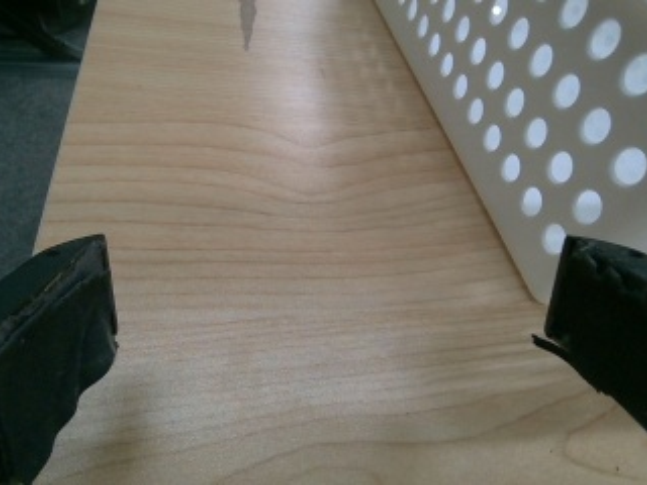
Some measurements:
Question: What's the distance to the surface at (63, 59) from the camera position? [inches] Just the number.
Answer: 45.2

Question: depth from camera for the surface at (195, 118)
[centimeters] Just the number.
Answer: 17.0

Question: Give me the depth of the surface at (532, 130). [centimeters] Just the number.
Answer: 14.5

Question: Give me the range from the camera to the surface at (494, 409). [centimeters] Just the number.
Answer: 12.7

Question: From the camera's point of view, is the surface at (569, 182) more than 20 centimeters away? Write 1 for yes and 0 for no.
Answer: 0

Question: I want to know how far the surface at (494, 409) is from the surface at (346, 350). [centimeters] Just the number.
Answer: 4.4

